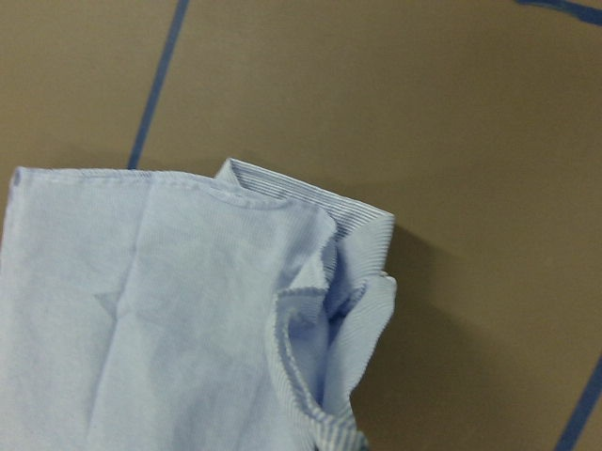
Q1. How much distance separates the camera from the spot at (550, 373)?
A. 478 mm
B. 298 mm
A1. B.

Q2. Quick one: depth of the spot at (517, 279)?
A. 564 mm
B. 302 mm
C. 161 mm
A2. B.

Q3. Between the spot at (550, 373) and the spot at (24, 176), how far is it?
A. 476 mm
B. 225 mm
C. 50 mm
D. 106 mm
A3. A.

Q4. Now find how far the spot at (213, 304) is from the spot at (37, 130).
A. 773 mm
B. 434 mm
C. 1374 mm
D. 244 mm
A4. D.

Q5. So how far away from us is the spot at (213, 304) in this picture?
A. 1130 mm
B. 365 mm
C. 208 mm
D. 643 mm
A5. B.

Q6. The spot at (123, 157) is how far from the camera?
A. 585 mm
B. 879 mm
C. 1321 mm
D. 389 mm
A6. D.

